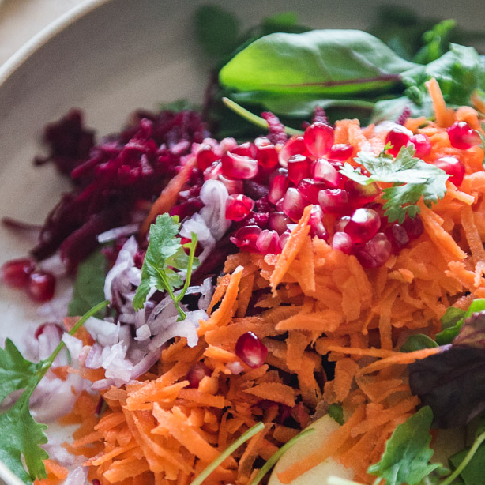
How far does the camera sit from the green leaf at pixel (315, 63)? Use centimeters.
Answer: 48.9 centimeters.
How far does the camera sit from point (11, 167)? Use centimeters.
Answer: 48.6 centimeters.
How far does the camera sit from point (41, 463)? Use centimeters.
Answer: 41.3 centimeters.
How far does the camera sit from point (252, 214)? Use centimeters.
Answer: 43.6 centimeters.
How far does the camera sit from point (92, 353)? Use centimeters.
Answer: 43.5 centimeters.
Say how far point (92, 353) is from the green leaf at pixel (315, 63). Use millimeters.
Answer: 142 millimeters.
